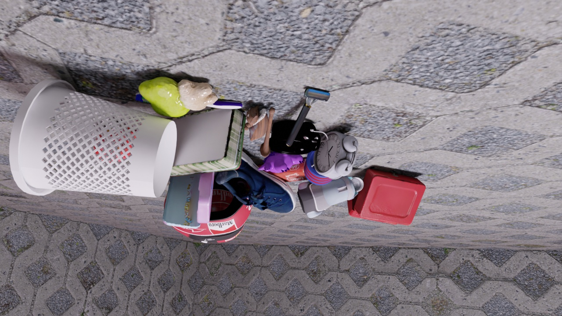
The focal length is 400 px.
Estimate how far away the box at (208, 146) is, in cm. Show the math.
Endpoints: (176, 142), (243, 142)
Real size ≈ 12.7 cm
Size in the image = 243 - 176 = 67 px
Depth = focal length × real size / size in the image = 400 × 12.7 / 67 = 75.8 cm
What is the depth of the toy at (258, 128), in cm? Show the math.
Endpoints: (269, 107), (264, 157)
Real size ≈ 9.1 cm
Size in the image = √((269 - 264)² + (157 - 107)²) = 50 px
Depth = focal length × real size / size in the image = 400 × 9.1 / 50 = 72.8 cm
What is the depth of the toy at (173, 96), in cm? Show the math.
Endpoints: (138, 89), (217, 99)
Real size ≈ 13.1 cm
Size in the image = √((217 - 138)² + (99 - 89)²) = 80 px
Depth = focal length × real size / size in the image = 400 × 13.1 / 80 = 65.5 cm
